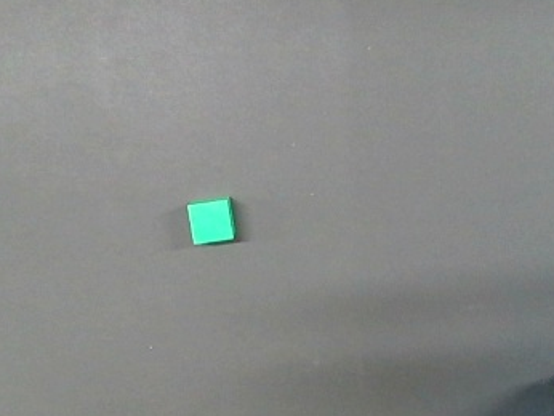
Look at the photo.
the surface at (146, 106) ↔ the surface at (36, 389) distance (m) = 0.29
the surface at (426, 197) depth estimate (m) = 0.57
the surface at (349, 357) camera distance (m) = 0.59
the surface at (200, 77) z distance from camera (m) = 0.56
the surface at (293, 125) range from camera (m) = 0.56
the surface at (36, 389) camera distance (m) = 0.59
